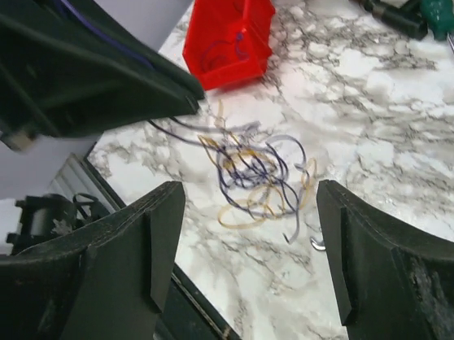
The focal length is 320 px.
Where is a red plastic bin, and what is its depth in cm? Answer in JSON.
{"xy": [226, 51], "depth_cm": 56.0}
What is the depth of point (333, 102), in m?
0.416
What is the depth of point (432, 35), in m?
0.382
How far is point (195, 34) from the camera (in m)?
0.521
